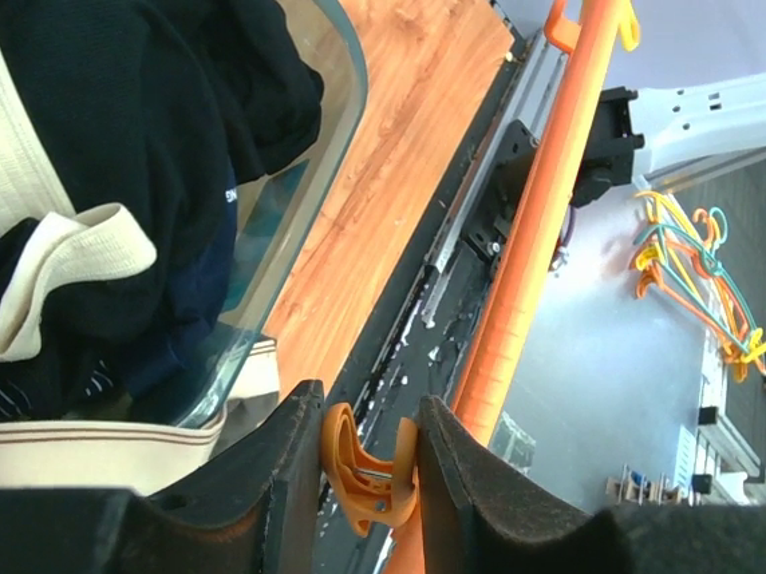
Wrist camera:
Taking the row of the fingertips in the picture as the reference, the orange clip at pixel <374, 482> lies below it.
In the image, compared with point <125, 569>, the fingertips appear higher.
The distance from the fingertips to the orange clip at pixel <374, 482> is 2 cm.
